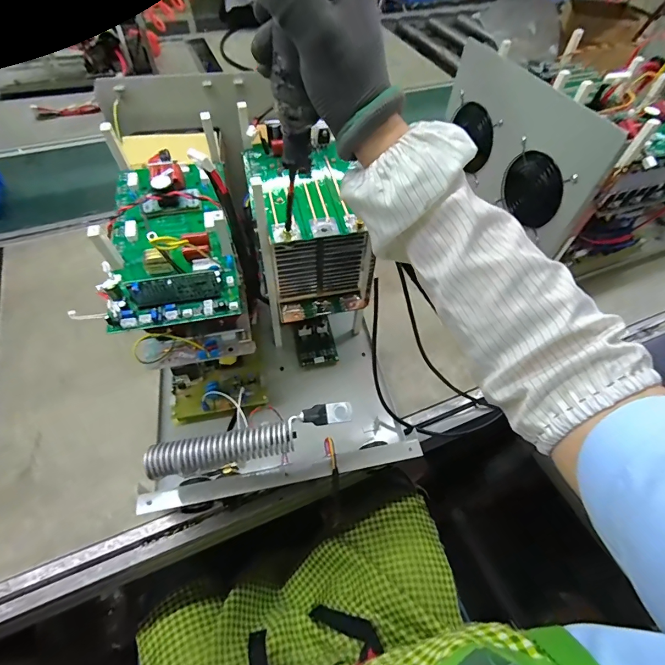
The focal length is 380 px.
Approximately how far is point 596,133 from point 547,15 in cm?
82.9

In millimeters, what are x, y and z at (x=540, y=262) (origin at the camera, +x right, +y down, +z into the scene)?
(139, -47, 256)

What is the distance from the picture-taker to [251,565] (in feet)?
2.208

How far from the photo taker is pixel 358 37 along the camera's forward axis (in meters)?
0.239

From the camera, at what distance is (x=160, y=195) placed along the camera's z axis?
41.0cm

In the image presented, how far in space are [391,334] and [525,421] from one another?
36.3cm

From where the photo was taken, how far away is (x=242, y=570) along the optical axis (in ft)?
2.171

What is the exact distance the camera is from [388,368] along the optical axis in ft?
1.956

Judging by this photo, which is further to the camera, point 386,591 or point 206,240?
point 386,591

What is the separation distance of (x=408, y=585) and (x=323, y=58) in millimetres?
612

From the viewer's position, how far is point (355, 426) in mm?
570

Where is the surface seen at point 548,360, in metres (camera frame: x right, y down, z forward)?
(0.148, 0.019, 0.262)

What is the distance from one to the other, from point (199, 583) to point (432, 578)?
34.2 centimetres

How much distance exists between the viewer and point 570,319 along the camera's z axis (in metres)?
0.245

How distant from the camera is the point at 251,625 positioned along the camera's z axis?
21.21 inches

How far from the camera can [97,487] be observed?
0.492 metres

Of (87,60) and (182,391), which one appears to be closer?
(182,391)

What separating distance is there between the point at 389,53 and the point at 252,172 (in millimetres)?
1242

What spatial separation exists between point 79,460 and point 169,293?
0.309 m

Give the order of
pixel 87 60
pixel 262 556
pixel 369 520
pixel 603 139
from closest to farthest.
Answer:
pixel 603 139 < pixel 369 520 < pixel 262 556 < pixel 87 60

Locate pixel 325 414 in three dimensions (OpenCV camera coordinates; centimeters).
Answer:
(-0.7, 8.1, 38.0)

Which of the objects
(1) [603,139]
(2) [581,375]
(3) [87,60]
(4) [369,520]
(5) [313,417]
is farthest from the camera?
(3) [87,60]
